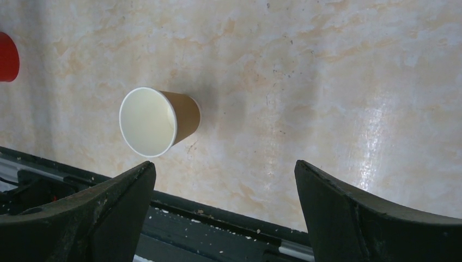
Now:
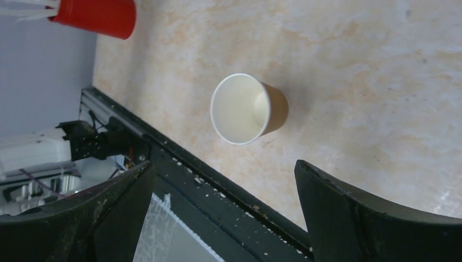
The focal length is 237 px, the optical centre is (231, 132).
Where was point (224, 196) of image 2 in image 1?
[167, 211]
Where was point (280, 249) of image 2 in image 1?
[232, 242]
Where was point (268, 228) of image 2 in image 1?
[216, 227]
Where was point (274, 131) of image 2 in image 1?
[193, 134]
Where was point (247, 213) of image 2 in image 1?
[193, 220]
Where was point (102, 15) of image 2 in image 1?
out of view
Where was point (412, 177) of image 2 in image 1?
[312, 139]
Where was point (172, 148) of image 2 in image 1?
[101, 182]
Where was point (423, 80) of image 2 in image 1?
[295, 57]
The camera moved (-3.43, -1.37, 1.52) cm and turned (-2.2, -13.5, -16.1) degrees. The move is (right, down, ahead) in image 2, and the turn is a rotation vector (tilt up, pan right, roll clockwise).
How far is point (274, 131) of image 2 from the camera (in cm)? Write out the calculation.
In image 1: (193, 134)
Lens distortion: small
With the camera's turn undone = (193, 134) rotated by (2.2, 13.5, 16.1) degrees = (251, 122)
Parallax in x = 251 - 274 = -23 px
Pixels from centre = 251 - 231 = 20 px
Depth = (focal length × move right - pixels from centre × move ahead) / parallax = (237 × (-3.43) - 20 × 1.52) / (-23) = (-812.91 - 30.4) / (-23) = -843.31 / (-23) = 36.7 cm
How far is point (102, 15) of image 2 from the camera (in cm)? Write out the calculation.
In image 1: out of view, so can't triangulate
Depth by eye ≈ 51.0 cm
